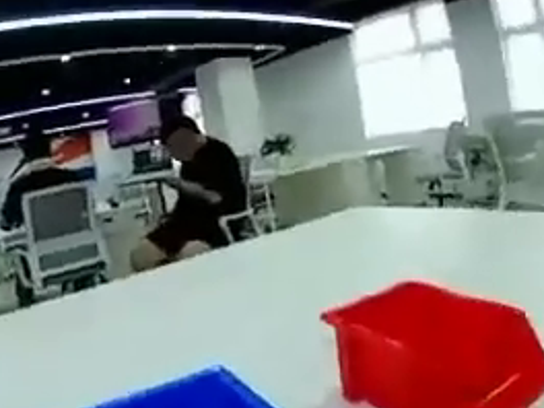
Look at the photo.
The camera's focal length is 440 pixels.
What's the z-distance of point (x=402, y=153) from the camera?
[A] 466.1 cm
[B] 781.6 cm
[A] 466.1 cm
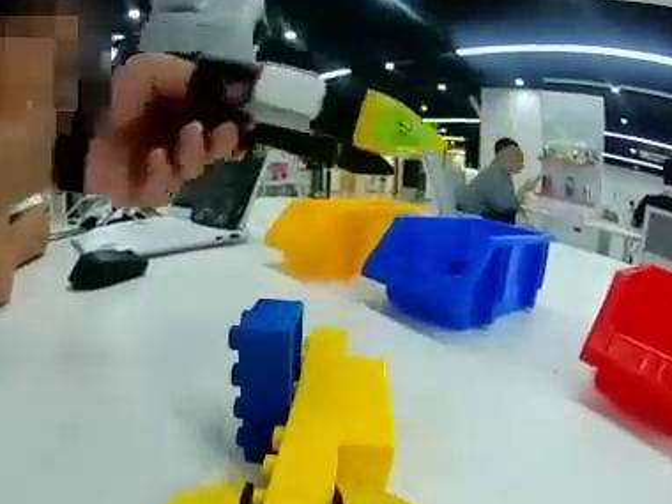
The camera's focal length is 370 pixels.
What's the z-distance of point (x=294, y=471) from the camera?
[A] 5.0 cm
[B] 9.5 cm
[B] 9.5 cm
